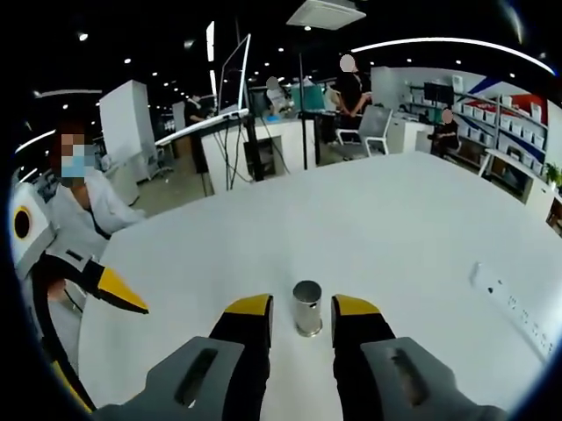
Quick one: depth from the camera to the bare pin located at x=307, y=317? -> 4.7 in.
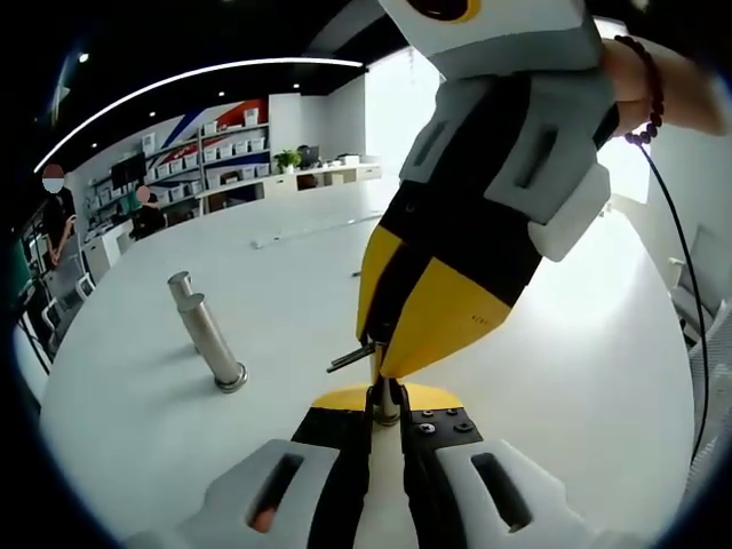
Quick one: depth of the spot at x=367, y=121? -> 146.1 in.
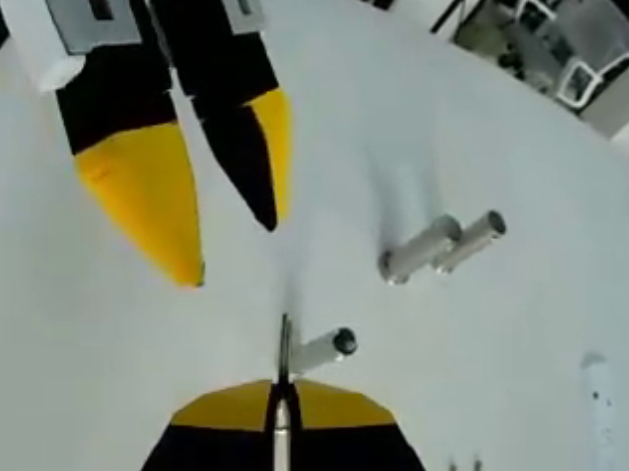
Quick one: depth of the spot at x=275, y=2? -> 15.6 in.
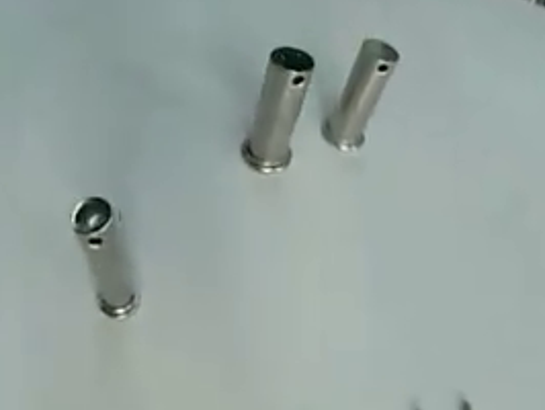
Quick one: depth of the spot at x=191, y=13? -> 12.1 in.
